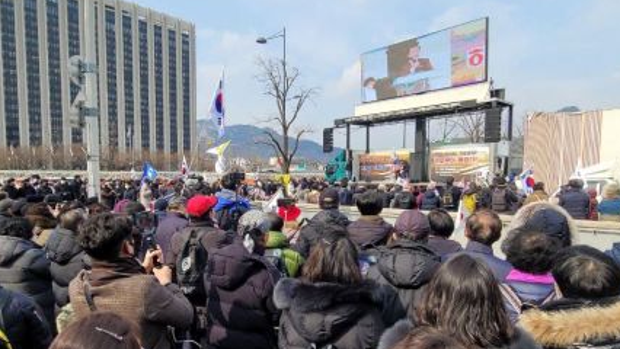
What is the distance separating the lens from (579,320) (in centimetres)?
181

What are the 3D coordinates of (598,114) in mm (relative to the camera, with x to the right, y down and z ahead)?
(12905, -2645, 21331)

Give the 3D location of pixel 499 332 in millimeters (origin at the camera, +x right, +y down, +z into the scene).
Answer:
(735, 616, 1769)

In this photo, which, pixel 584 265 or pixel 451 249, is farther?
pixel 451 249

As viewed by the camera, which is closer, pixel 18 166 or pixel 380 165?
pixel 380 165

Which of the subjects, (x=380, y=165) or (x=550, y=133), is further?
(x=380, y=165)

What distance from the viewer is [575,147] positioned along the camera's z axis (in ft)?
72.8

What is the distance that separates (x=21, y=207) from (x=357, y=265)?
5082mm

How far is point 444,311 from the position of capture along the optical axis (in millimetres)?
1851

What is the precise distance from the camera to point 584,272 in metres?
2.08

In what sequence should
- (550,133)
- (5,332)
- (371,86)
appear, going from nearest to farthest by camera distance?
(5,332)
(550,133)
(371,86)

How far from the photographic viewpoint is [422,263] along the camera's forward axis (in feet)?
10.1

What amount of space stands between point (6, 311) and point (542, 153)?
25.3m

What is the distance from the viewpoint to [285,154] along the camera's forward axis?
72.7 feet

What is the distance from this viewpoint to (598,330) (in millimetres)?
1773

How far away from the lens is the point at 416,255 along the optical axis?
3.17 m

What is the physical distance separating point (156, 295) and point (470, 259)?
160 centimetres

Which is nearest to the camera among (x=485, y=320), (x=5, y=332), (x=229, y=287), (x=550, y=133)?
(x=485, y=320)

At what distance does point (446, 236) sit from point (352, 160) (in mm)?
34147

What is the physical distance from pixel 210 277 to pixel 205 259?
688 mm

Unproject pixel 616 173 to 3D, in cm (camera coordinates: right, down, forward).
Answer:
(1237, 2, 1915)

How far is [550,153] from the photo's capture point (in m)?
23.5

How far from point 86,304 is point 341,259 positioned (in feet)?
4.62
